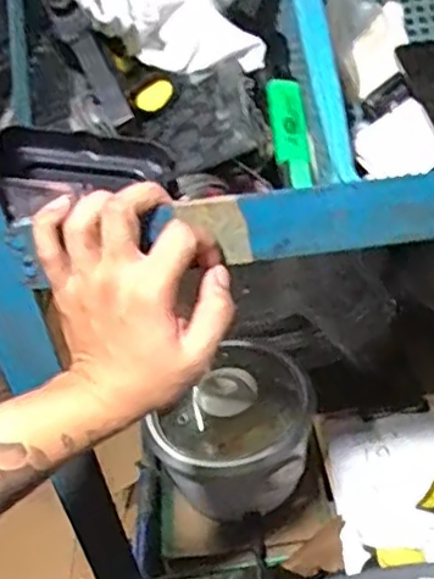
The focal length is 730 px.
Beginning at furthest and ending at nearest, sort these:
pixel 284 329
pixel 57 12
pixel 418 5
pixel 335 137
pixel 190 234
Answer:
pixel 284 329, pixel 418 5, pixel 57 12, pixel 335 137, pixel 190 234

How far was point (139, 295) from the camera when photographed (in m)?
0.447

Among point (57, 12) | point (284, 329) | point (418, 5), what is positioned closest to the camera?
point (57, 12)

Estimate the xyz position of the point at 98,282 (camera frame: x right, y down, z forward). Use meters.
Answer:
(-0.074, -0.003, 0.468)

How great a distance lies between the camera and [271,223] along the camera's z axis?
19.01 inches

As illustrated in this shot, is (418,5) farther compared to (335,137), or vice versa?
(418,5)

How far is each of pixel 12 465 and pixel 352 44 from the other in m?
0.452

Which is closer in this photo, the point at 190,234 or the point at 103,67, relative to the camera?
the point at 190,234

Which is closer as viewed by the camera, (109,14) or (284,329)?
(109,14)

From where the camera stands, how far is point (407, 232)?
1.599ft

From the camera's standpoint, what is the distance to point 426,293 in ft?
4.205

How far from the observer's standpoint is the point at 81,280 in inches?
18.57

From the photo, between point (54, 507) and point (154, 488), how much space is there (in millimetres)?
462

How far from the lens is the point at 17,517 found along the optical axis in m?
1.364

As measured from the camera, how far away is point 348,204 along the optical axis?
1.566 feet

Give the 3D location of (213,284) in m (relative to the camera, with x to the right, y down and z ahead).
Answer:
(-0.002, -0.002, 0.474)

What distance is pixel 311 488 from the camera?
96.0cm

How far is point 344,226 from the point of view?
0.483 m

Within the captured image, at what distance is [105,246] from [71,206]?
0.035m

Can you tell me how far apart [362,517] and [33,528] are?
736 millimetres

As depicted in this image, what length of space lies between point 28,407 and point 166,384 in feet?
0.289

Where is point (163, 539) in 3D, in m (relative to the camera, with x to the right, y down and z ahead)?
(-0.069, 0.325, 0.930)

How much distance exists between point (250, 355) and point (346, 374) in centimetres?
28.9
